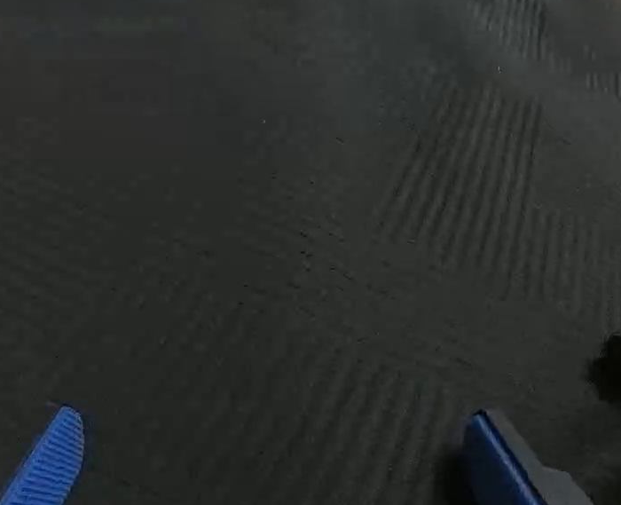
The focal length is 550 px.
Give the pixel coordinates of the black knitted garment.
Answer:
[217,203]

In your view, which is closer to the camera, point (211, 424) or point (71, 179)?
point (211, 424)

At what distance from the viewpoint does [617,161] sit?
0.780 feet

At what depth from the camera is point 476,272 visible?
0.583ft

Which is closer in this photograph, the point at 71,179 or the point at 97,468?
the point at 97,468

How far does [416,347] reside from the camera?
155 mm

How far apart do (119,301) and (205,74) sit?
0.118 m

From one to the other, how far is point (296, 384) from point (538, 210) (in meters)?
0.121

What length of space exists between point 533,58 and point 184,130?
0.205 m

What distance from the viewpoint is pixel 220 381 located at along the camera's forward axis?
0.138 m

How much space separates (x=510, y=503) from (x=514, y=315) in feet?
0.250

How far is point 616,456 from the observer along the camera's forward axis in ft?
0.446

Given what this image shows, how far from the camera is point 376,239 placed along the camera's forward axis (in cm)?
18.1

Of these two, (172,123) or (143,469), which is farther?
(172,123)

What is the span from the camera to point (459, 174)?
0.208m

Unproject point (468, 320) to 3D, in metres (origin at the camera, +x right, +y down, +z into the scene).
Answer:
(0.049, 0.021, 0.164)

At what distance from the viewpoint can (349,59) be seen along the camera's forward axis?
248 mm

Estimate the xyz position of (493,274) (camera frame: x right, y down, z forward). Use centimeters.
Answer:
(6.2, 0.7, 17.7)
